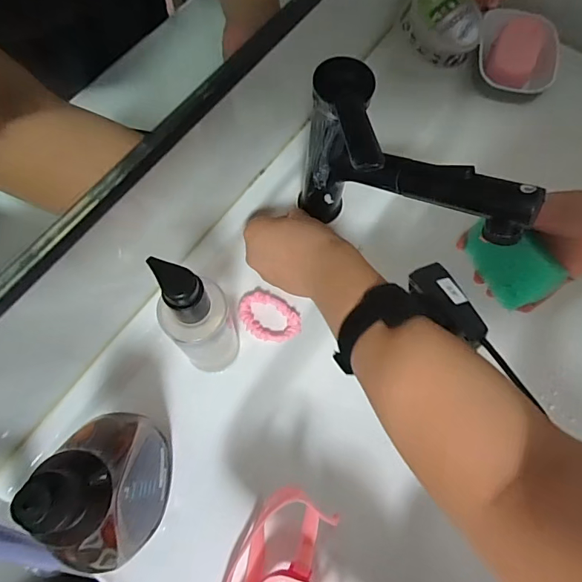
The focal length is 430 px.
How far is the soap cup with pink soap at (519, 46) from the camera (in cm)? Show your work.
Edges: (518, 10), (518, 93)
Real size ≈ 10.4 cm
Apparent size = 93 - 10 = 83 px
Distance from the camera = focal length · real size / apparent size = 430 · 10.4 / 83 = 53.9 cm
